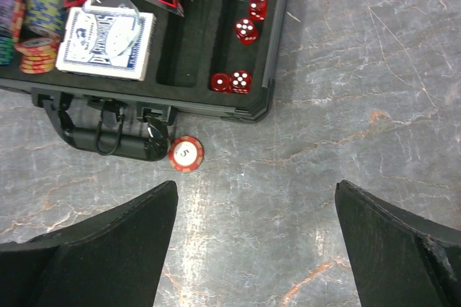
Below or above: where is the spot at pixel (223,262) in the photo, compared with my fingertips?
below

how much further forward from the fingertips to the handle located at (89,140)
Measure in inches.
roughly 4.7 in

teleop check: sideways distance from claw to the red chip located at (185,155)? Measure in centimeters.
left: 7.9 cm

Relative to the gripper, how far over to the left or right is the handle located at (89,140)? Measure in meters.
left: 0.182 m

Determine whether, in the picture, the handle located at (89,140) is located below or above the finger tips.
above

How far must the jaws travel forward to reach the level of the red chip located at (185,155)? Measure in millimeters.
roughly 110 mm

